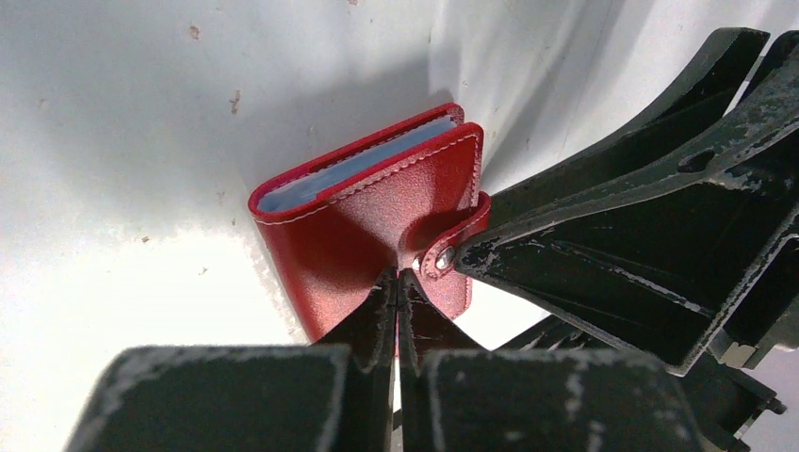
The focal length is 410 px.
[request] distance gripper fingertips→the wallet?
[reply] Roughly 4 centimeters.
